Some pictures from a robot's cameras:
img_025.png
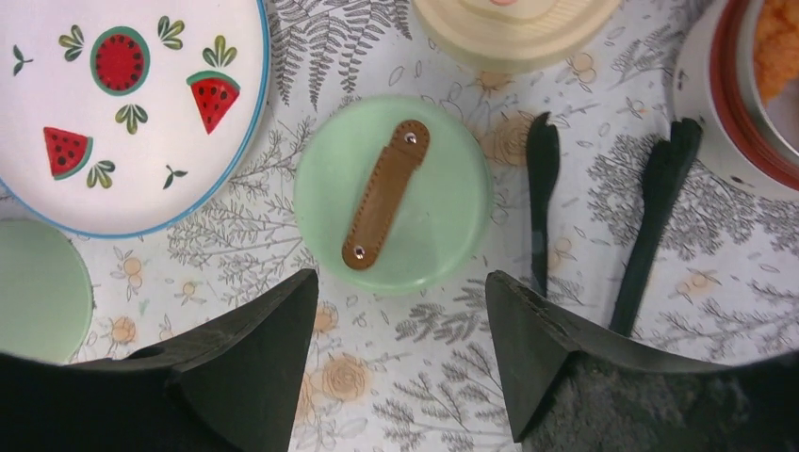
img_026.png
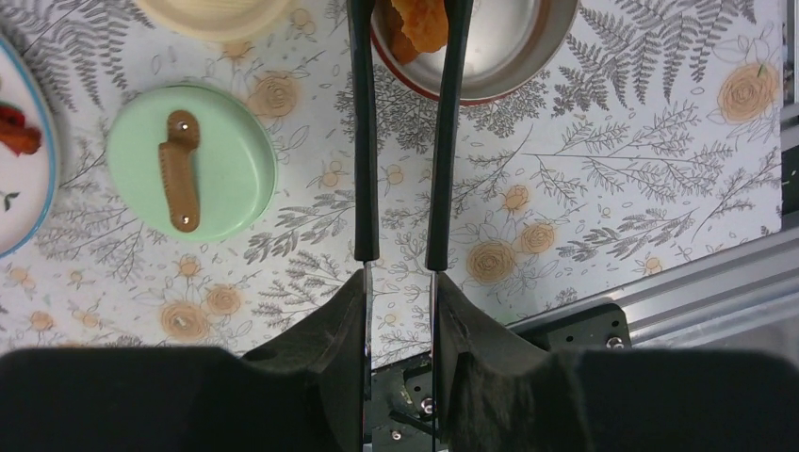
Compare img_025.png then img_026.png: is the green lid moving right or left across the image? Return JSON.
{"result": "left"}
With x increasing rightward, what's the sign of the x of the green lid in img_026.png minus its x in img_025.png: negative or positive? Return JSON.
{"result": "negative"}
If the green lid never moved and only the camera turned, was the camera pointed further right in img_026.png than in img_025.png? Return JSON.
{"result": "yes"}
